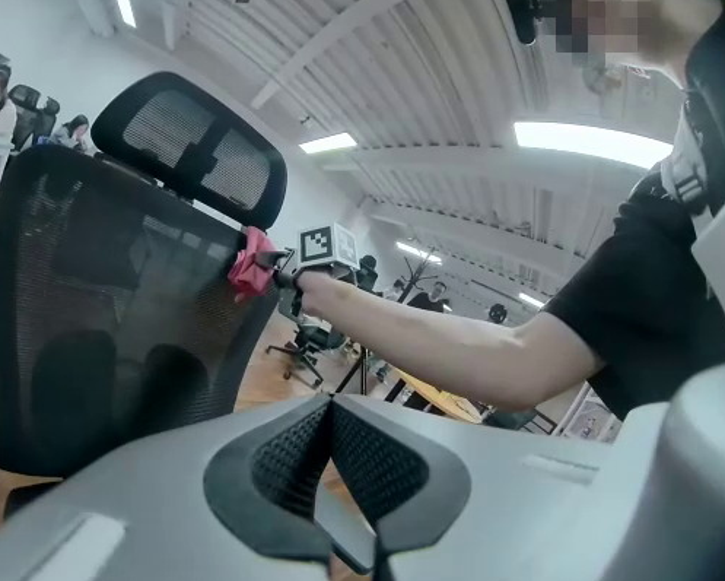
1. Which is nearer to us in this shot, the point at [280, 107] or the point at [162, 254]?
point at [162, 254]
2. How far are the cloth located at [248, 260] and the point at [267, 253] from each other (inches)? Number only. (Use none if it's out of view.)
1.4
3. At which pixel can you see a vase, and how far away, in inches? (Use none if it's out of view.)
none
